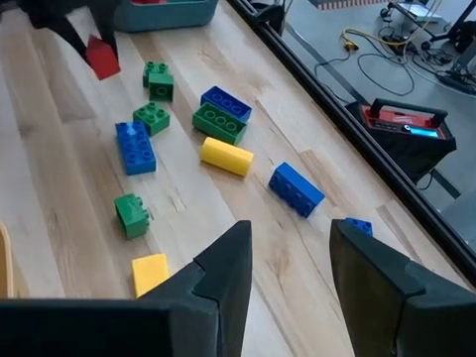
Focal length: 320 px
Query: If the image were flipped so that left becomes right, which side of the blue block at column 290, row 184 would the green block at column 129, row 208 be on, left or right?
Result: Right.
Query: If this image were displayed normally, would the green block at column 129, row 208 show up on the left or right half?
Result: Left.
